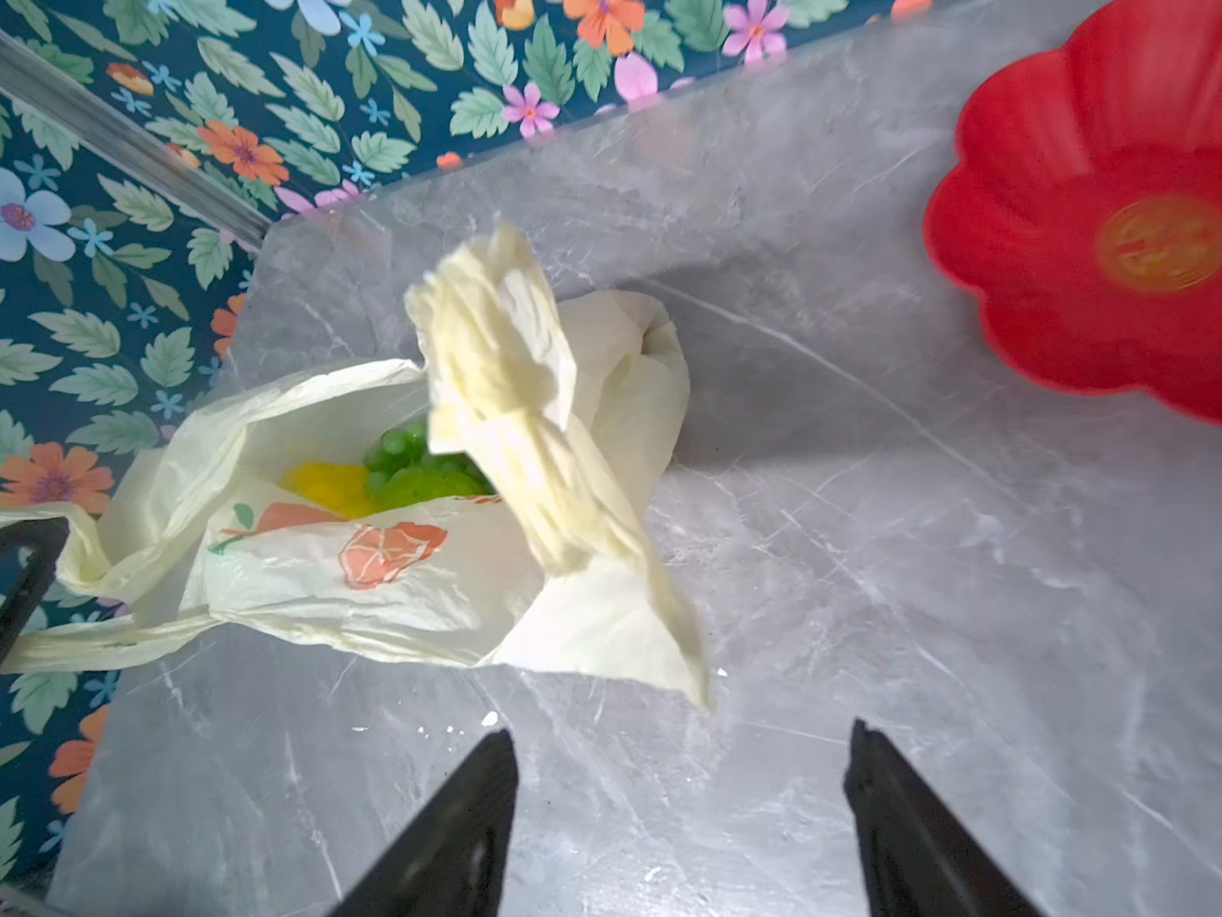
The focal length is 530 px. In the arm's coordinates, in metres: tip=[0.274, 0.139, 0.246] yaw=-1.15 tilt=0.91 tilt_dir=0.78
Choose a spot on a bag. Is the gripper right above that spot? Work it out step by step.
Bag: at (457, 565)
Where the gripper would land: (844, 696)
Error right in the image: about -0.140 m
Error up in the image: about 0.055 m
Image right, in the arm's axes = (cos(yaw), sin(yaw)) = (cos(-1.15), sin(-1.15)) = (0.408, -0.913)
Image up, in the arm's axes = (-sin(yaw), cos(yaw)) = (0.913, 0.408)
Move = error right * image right + error up * image up = -0.140 * (0.408, -0.913) + 0.055 * (0.913, 0.408) = (-0.007, 0.150) m
New position = tip + move = (0.274, 0.139) + (-0.007, 0.150) = (0.267, 0.289) m
Length of the move = sqrt((-0.007)^2 + 0.150^2) = 0.150 m
Lined up (within 0.02 m)? 0.150 >= 0.02, so no
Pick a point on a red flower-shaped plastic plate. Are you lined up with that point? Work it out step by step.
Red flower-shaped plastic plate: at (1164, 208)
Where the gripper would land: (844, 696)
Error right in the image: about 0.213 m
Error up in the image: about 0.253 m
Image right, in the arm's axes = (cos(yaw), sin(yaw)) = (cos(-1.15), sin(-1.15)) = (0.408, -0.913)
Image up, in the arm's axes = (-sin(yaw), cos(yaw)) = (0.913, 0.408)
Move = error right * image right + error up * image up = 0.213 * (0.408, -0.913) + 0.253 * (0.913, 0.408) = (0.318, -0.091) m
New position = tip + move = (0.274, 0.139) + (0.318, -0.091) = (0.592, 0.048) m
Length of the move = sqrt(0.318^2 + (-0.091)^2) = 0.331 m
Lined up (within 0.02 m)? 0.331 >= 0.02, so no
